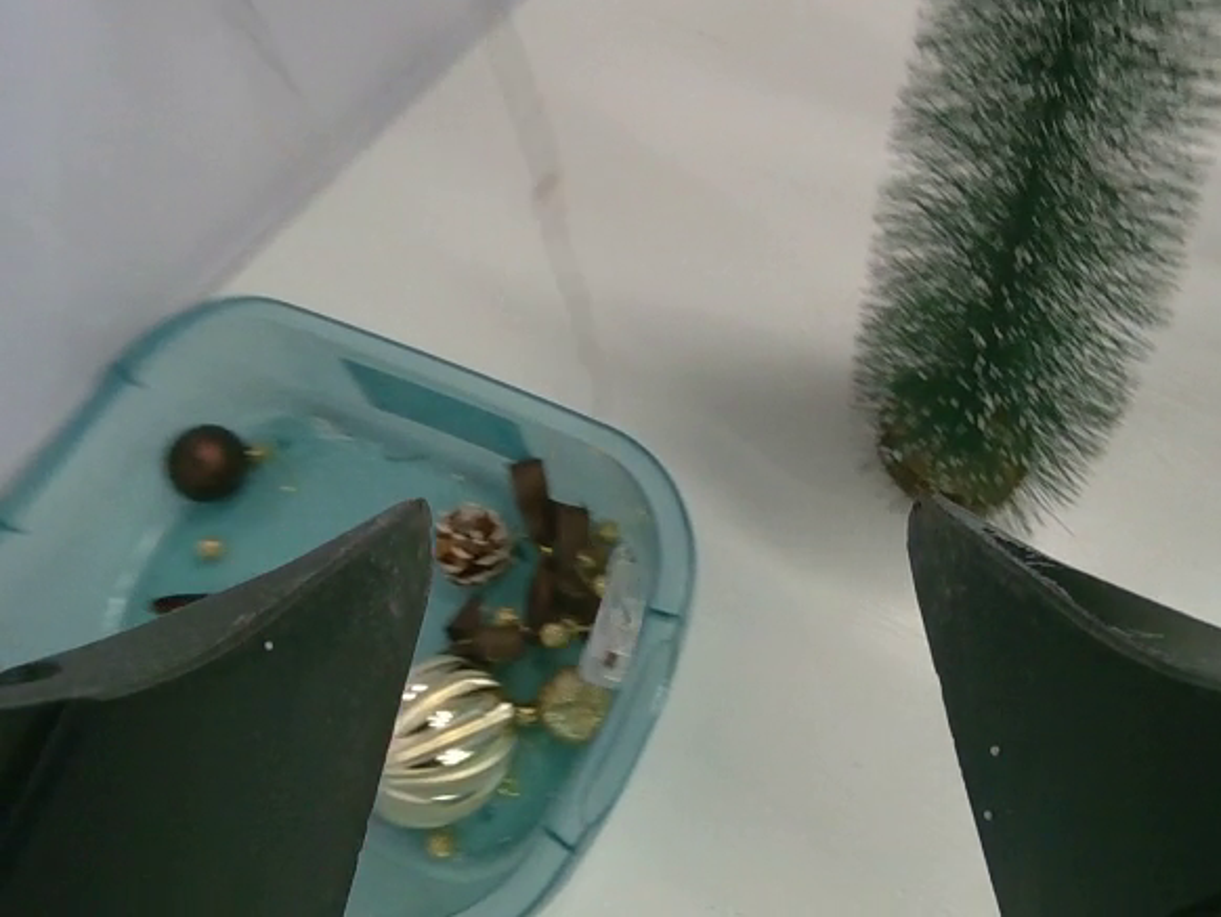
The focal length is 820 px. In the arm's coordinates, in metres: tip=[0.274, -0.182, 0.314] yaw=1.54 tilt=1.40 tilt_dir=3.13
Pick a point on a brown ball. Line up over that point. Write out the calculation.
Brown ball: at (206, 460)
Spot straight below the gripper: (755, 748)
Offset right in the picture ≈ -0.315 m
Offset up in the picture ≈ 0.159 m
Picture right, in the arm's axes = (cos(yaw), sin(yaw)) = (cos(1.54), sin(1.54)) = (0.031, 1.000)
Picture up, in the arm's axes = (-sin(yaw), cos(yaw)) = (-1.000, 0.031)
Move = offset right * picture right + offset up * picture up = -0.315 * (0.031, 1.000) + 0.159 * (-1.000, 0.031) = (-0.169, -0.310) m
Target = tip + move = (0.274, -0.182) + (-0.169, -0.310) = (0.105, -0.492) m
Length of the move = sqrt((-0.169)^2 + (-0.310)^2) = 0.353 m
Lined up before the move (within 0.02 m)? 0.353 >= 0.02, so no
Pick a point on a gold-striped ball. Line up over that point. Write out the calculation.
Gold-striped ball: at (441, 739)
Spot straight below the gripper: (755, 748)
Offset right in the picture ≈ -0.138 m
Offset up in the picture ≈ -0.002 m
Picture right, in the arm's axes = (cos(yaw), sin(yaw)) = (cos(1.54), sin(1.54)) = (0.031, 1.000)
Picture up, in the arm's axes = (-sin(yaw), cos(yaw)) = (-1.000, 0.031)
Move = offset right * picture right + offset up * picture up = -0.138 * (0.031, 1.000) + (-0.002) * (-1.000, 0.031) = (-0.002, -0.138) m
Target = tip + move = (0.274, -0.182) + (-0.002, -0.138) = (0.272, -0.320) m
Length of the move = sqrt((-0.002)^2 + (-0.138)^2) = 0.138 m
Lined up before the move (within 0.02 m)? 0.138 >= 0.02, so no
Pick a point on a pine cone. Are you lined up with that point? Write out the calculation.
Pine cone: at (473, 538)
Spot straight below the gripper: (755, 748)
Offset right in the picture ≈ -0.147 m
Offset up in the picture ≈ 0.106 m
Picture right, in the arm's axes = (cos(yaw), sin(yaw)) = (cos(1.54), sin(1.54)) = (0.031, 1.000)
Picture up, in the arm's axes = (-sin(yaw), cos(yaw)) = (-1.000, 0.031)
Move = offset right * picture right + offset up * picture up = -0.147 * (0.031, 1.000) + 0.106 * (-1.000, 0.031) = (-0.111, -0.144) m
Target = tip + move = (0.274, -0.182) + (-0.111, -0.144) = (0.163, -0.326) m
Length of the move = sqrt((-0.111)^2 + (-0.144)^2) = 0.182 m
Lined up (within 0.02 m)? 0.182 >= 0.02, so no
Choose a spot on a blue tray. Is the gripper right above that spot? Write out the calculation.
Blue tray: at (315, 322)
Spot straight below the gripper: (755, 748)
Offset right in the picture ≈ -0.235 m
Offset up in the picture ≈ 0.221 m
Picture right, in the arm's axes = (cos(yaw), sin(yaw)) = (cos(1.54), sin(1.54)) = (0.031, 1.000)
Picture up, in the arm's axes = (-sin(yaw), cos(yaw)) = (-1.000, 0.031)
Move = offset right * picture right + offset up * picture up = -0.235 * (0.031, 1.000) + 0.221 * (-1.000, 0.031) = (-0.228, -0.228) m
Target = tip + move = (0.274, -0.182) + (-0.228, -0.228) = (0.046, -0.410) m
Length of the move = sqrt((-0.228)^2 + (-0.228)^2) = 0.322 m
Lined up (within 0.02 m)? 0.322 >= 0.02, so no
